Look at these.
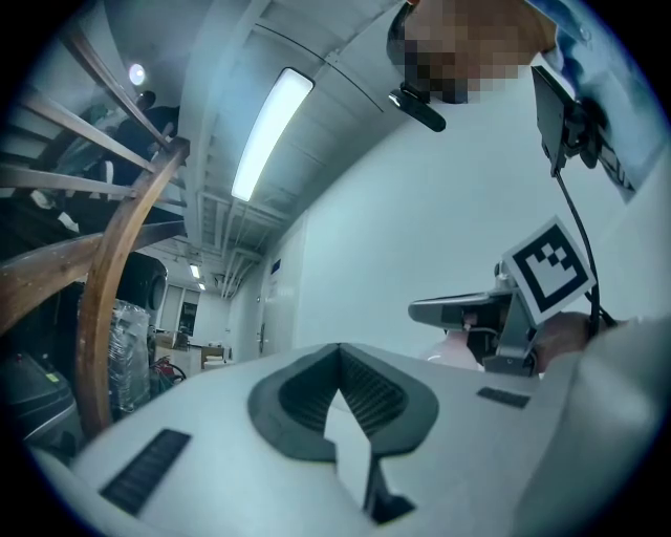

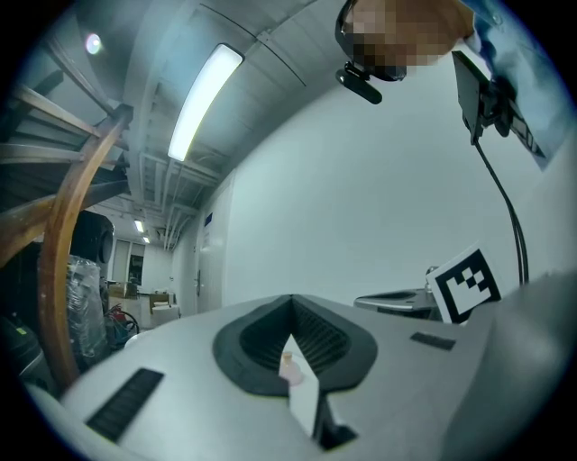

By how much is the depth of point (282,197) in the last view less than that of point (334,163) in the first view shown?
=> 12.3 inches.
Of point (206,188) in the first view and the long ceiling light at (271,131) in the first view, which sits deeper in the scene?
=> Point (206,188) in the first view.
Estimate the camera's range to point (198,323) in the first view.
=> 82.9 inches.
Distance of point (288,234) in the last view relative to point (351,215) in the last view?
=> 10.3 inches.
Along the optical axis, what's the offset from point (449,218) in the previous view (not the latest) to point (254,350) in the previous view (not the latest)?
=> 44.7 inches.
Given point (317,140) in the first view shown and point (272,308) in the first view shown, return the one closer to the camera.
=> Point (317,140) in the first view shown.
